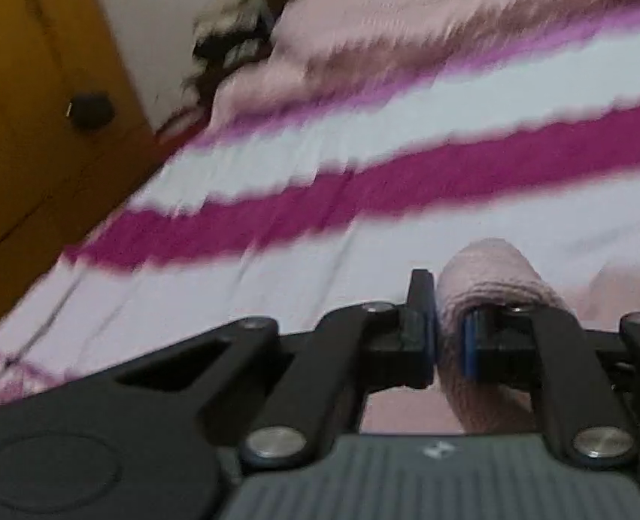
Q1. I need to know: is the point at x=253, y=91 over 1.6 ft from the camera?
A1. Yes.

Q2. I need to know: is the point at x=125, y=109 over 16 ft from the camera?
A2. No.

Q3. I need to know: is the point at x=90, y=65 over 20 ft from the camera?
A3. No.

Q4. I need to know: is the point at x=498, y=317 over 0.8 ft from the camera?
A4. No.

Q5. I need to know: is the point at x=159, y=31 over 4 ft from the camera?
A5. Yes.

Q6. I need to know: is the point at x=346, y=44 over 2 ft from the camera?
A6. Yes.

